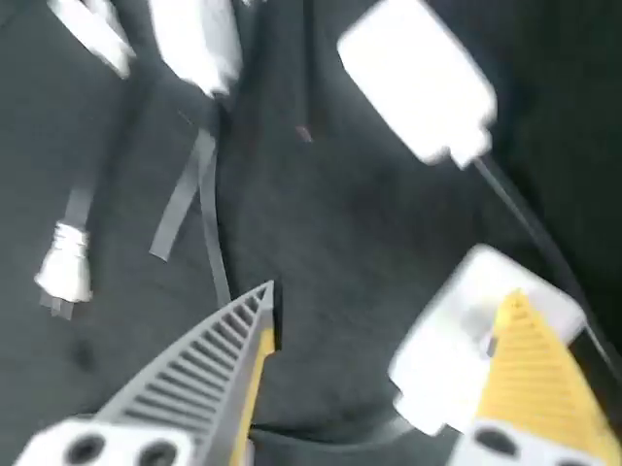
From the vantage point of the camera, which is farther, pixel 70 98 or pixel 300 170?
pixel 70 98

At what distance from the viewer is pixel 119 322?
0.281 metres

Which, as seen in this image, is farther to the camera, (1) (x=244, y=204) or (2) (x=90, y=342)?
(2) (x=90, y=342)

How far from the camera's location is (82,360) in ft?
1.019

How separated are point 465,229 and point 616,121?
2.27 inches

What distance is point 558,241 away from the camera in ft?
0.478

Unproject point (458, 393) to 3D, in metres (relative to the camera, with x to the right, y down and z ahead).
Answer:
(0.052, 0.056, 0.156)

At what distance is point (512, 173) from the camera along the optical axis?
15.4 centimetres

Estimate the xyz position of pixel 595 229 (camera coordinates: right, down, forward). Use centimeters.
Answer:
(9.2, -0.2, 14.3)

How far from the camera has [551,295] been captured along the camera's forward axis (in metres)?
0.141

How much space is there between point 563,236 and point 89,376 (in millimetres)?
302

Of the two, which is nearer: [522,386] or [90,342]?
[522,386]

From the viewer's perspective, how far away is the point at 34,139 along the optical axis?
13.44 inches

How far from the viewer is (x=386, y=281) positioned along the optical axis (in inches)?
7.02

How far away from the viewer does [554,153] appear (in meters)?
0.148

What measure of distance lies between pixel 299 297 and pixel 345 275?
26 mm
